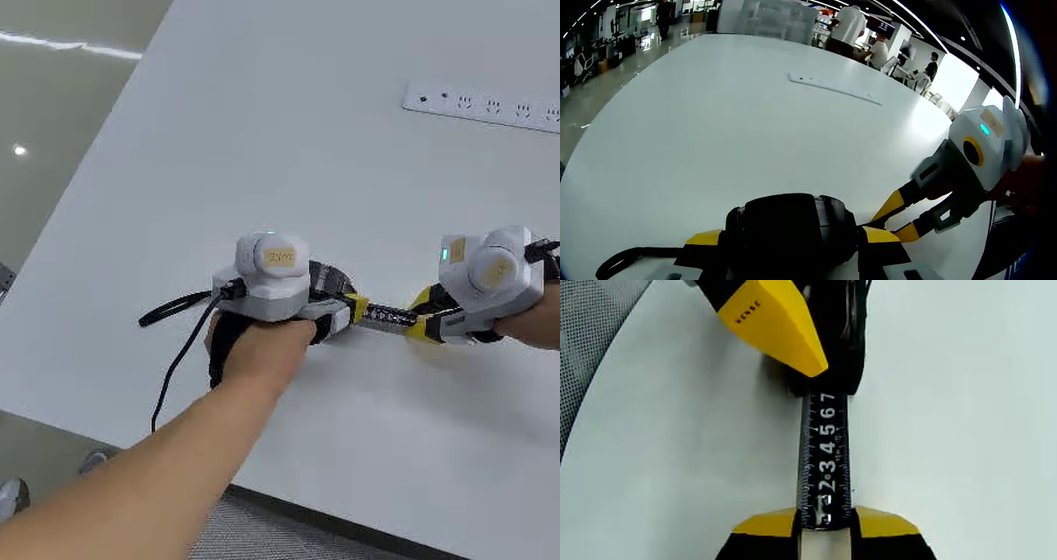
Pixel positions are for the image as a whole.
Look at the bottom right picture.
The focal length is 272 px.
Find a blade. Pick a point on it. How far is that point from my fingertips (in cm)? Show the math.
Where the fingertips would meet: at (826, 505), depth ≈ 12.5 cm
Blade: at (823, 453), depth ≈ 12.3 cm
Ahead = object depth - fingertip depth = 12.3 - 12.5 = -0.2 cm
Right of the fingertips ≈ -0.1 cm
Down from the fingertips ≈ -2.8 cm
Total distance = √(ahead² + right² + down²) = √((-0.2)² + (-0.1)² + (-2.8)²) = 2.8 cm
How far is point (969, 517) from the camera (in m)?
0.115
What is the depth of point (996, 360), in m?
0.169
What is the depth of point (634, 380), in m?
0.187
